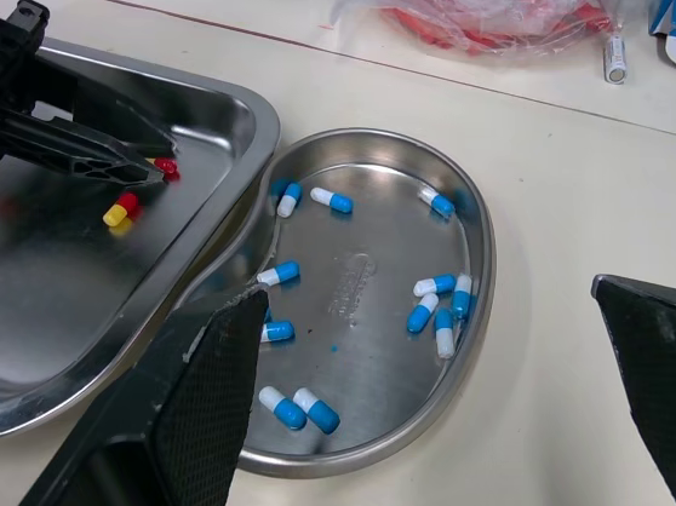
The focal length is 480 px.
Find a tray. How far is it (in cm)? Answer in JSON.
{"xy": [381, 373], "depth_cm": 18.9}
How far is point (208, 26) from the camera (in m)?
0.351
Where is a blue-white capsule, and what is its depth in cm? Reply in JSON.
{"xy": [418, 318], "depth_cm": 20.2}
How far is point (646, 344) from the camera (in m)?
0.083
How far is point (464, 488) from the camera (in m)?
0.166
